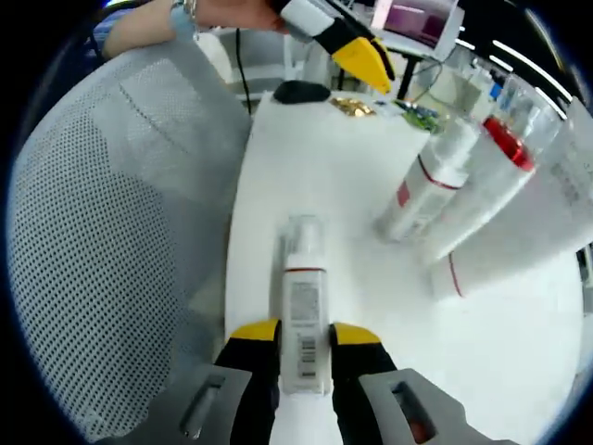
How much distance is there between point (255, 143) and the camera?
22.2cm

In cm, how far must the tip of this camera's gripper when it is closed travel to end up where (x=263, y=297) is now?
4.7

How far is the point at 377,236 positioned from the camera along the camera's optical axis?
16.6 cm

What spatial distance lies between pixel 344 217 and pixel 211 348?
15.9 cm

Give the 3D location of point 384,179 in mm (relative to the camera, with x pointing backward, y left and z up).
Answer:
(-200, -83, 58)

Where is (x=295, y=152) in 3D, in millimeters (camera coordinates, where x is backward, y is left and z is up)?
(-214, 16, 92)

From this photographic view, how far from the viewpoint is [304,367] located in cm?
8.9

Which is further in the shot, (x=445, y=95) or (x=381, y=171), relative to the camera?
(x=445, y=95)

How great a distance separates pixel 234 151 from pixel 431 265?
0.252 m

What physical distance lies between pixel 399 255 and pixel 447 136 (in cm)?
10.9

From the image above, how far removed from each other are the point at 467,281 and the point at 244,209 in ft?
0.632

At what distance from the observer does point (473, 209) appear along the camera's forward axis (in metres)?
0.095

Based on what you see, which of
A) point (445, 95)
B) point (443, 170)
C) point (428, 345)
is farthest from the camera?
point (445, 95)

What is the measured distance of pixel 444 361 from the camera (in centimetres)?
11.2

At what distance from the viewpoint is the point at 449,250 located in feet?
0.428

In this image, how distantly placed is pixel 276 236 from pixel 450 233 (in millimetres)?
140

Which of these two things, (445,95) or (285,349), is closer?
(285,349)

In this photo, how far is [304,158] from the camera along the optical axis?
0.210 metres

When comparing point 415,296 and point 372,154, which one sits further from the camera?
point 372,154

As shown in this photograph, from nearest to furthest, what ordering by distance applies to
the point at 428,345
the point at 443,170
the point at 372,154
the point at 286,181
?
the point at 443,170
the point at 428,345
the point at 286,181
the point at 372,154

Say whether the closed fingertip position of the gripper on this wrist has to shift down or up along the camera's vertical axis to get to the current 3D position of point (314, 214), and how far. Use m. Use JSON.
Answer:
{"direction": "up", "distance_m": 0.071}

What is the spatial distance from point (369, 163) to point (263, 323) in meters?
0.196

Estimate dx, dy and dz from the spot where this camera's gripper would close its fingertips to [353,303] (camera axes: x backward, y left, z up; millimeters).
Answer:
(-11, -22, 1)

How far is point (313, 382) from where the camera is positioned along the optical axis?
8.6 cm

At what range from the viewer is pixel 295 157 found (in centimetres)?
21.1

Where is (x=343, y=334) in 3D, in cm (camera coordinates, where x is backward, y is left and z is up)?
(-8.9, -1.8, -5.2)

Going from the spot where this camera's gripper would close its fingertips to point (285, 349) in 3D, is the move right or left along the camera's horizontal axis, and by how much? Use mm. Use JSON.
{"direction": "left", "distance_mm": 24}
